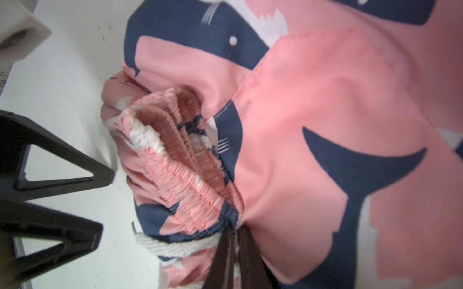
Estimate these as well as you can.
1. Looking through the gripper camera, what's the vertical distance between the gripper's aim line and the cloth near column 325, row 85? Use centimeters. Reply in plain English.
Offset is 7.7 cm up.
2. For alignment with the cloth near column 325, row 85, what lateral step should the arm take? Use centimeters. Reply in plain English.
Just about 4.1 cm right.
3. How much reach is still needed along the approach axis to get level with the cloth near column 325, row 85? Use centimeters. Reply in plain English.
Still 1.2 cm.
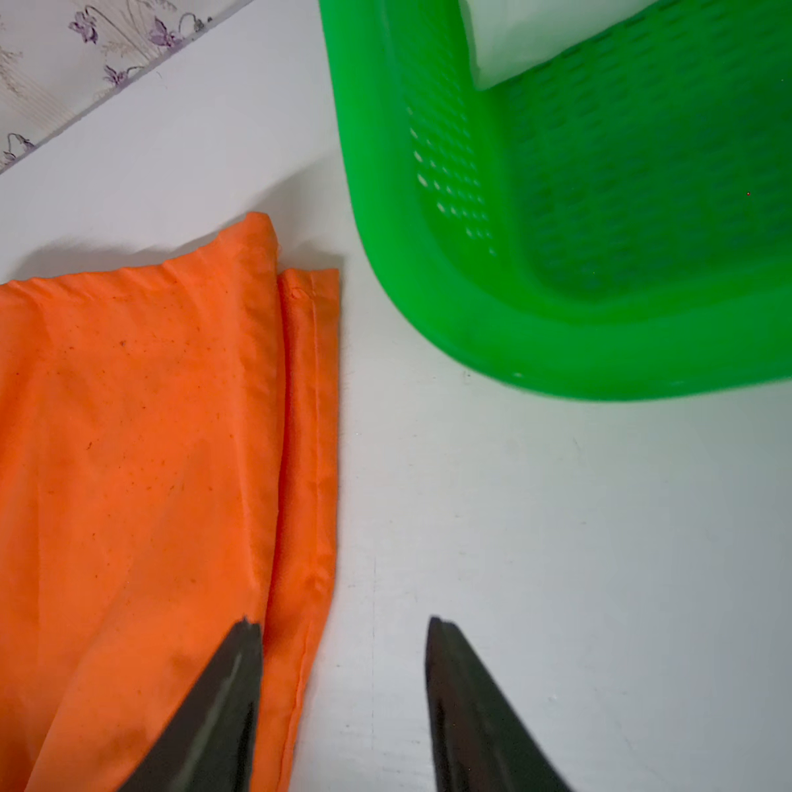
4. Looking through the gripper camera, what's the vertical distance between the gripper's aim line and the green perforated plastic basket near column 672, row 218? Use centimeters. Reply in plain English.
Offset is 6.8 cm up.
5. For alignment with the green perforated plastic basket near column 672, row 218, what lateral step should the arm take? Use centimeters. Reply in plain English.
Just about 13.0 cm right.
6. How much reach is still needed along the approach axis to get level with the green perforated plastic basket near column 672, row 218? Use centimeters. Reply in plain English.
Still 12.0 cm.
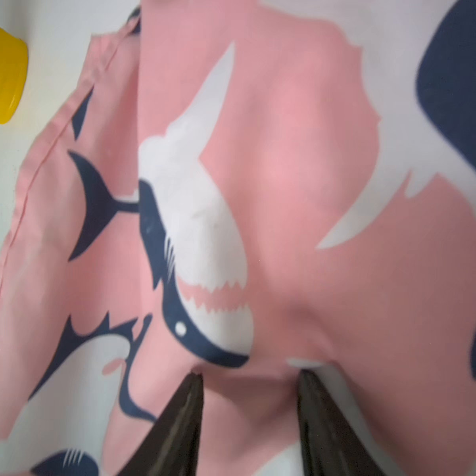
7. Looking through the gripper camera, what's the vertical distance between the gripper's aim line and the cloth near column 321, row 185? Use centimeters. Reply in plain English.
Offset is 6.3 cm up.
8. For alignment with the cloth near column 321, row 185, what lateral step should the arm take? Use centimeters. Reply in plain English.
Just about 2.4 cm right.
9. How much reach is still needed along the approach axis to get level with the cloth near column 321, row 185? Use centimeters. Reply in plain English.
Still 2.1 cm.
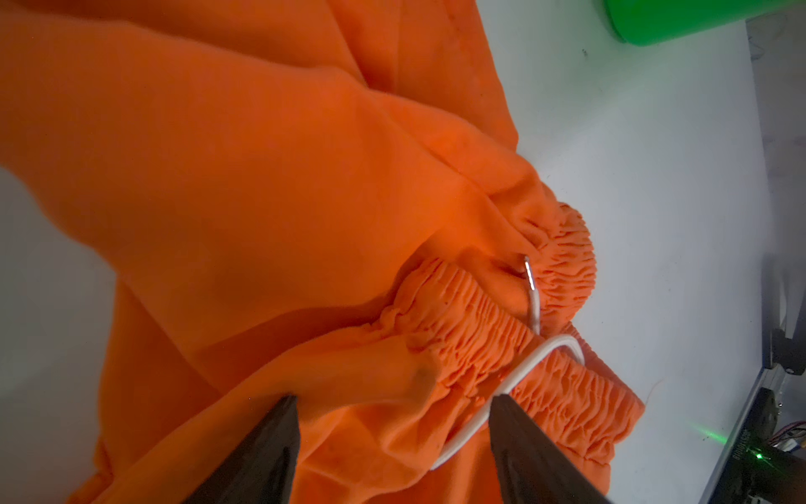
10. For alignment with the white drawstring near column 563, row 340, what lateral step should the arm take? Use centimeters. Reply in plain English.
Just about 8.6 cm right.
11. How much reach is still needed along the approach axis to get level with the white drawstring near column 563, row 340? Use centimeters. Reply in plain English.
Still 5.0 cm.
